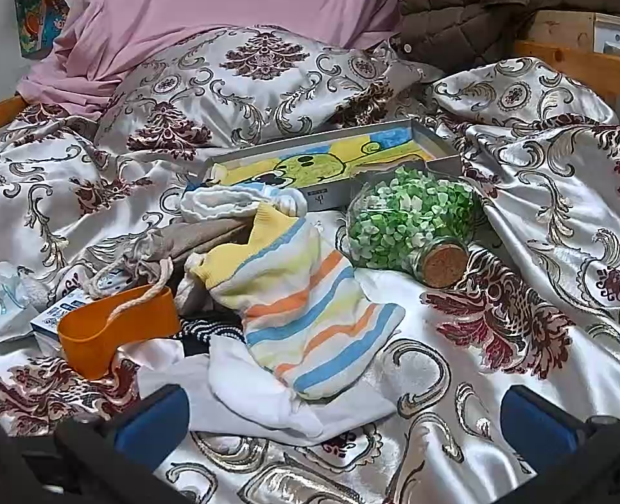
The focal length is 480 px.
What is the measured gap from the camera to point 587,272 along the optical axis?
0.279 m

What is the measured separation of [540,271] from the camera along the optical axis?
0.898 feet

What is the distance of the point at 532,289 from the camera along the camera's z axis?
272 millimetres

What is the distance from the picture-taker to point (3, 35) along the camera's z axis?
1268 millimetres

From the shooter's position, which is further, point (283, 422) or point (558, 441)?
point (283, 422)

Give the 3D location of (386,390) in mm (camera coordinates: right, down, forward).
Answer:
(41, 76, 251)

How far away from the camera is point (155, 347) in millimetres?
300

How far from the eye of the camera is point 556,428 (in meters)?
0.086

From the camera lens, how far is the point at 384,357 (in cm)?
27.1

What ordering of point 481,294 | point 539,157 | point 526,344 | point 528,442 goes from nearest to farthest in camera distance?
1. point 528,442
2. point 526,344
3. point 481,294
4. point 539,157

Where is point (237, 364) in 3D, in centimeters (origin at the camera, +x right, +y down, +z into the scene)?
(-4.4, 6.7, 27.8)

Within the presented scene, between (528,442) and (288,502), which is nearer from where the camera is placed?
(528,442)

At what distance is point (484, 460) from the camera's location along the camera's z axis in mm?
188

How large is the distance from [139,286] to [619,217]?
34.6 cm

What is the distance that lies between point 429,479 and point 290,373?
10.7 centimetres

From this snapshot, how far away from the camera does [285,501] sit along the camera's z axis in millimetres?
200

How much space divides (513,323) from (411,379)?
7.7 cm

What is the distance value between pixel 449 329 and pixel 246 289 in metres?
0.131

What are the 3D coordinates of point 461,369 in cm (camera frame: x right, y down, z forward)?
(8.3, 6.4, 24.9)

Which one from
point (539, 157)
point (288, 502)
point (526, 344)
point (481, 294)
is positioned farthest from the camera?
point (539, 157)

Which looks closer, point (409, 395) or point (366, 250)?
point (409, 395)

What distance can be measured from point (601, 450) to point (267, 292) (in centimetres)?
25.5
